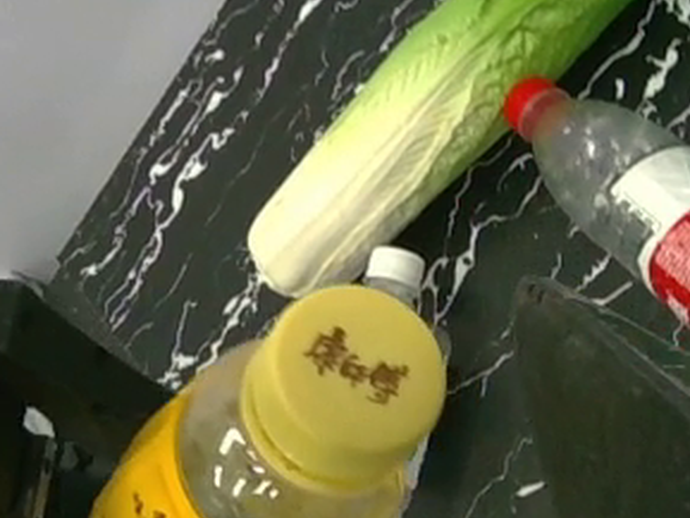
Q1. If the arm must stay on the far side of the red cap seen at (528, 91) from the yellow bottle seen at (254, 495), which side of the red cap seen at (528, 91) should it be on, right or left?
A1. right

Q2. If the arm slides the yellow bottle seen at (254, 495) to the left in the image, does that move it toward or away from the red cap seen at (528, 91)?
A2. away from

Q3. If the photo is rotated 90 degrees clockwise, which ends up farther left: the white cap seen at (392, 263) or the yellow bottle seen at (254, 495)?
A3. the yellow bottle

